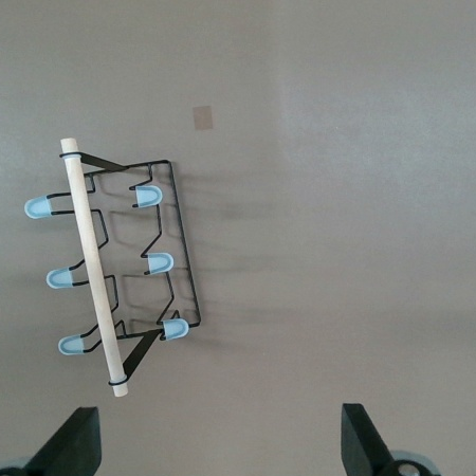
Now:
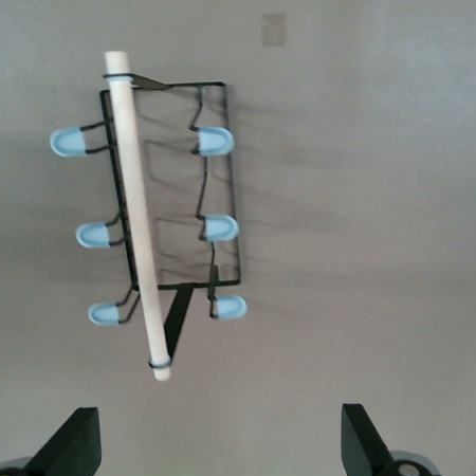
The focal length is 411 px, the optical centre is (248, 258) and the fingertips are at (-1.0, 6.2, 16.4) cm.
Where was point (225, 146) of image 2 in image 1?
[158, 199]
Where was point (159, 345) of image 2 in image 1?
[115, 364]
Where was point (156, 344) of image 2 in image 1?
[112, 363]
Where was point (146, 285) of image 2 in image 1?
[100, 310]
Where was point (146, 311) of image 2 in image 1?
[102, 334]
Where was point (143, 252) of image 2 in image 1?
[95, 281]
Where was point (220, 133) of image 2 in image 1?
[152, 190]
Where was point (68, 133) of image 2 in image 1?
[38, 201]
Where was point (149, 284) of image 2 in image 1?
[103, 308]
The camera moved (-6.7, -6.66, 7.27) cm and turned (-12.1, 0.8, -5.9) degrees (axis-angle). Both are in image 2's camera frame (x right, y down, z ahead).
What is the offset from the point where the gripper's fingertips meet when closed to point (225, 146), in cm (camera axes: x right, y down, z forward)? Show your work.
Match in image 1: (158, 199)
Lens distortion: small
Without the rotation = (158, 199) rotated by (12.1, -0.8, 5.9) degrees = (158, 96)
Parallax in x = 158 - 225 = -67 px
Pixels from centre = 158 - 248 = -90 px
Depth = (focal length * move right - pixels from centre * move ahead) / parallax = (411 * (-6.7) - (-90) * 7.27) / (-67) = (-2753.7 - (-654.3)) / (-67) = -2099.4 / (-67) = 31.3 cm
Right of the camera = (x - centre x) * depth / focal length = (225 - 248) * 31.3 / 411 = -1.8 cm
Down from the camera = (y - centre y) * depth / focal length = (146 - 258) * 31.3 / 411 = -8.5 cm
From the fingertips = (right, down, depth) - fingertips = (-1.8, -8.5, 31.3) - (-1.0, 6.2, 16.4) = (-0.8, -14.7, 14.9) cm
If I closed now, would that point be between the fingertips? no
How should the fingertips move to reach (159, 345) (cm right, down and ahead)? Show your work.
Match in image 1: (115, 364)
Lens distortion: small
Without the rotation = (115, 364) rotated by (12.1, -0.8, 5.9) degrees = (107, 261)
Parallax in y = 261 - 345 = -84 px
Pixels from centre = 261 - 258 = 3 px
Depth = (focal length * move down - pixels from centre * move ahead) / parallax = (411 * (-6.66) - 3 * 7.27) / (-84) = (-2737.26 - 21.81) / (-84) = -2759.07 / (-84) = 32.8 cm
Right of the camera = (x - centre x) * depth / focal length = (159 - 248) * 32.8 / 411 = -7.1 cm
Down from the camera = (y - centre y) * depth / focal length = (345 - 258) * 32.8 / 411 = 6.9 cm
From the fingertips = (right, down, depth) - fingertips = (-7.1, 6.9, 32.8) - (-1.0, 6.2, 16.4) = (-6.1, 0.7, 16.4) cm
If I closed now, would that point be between the fingertips? no
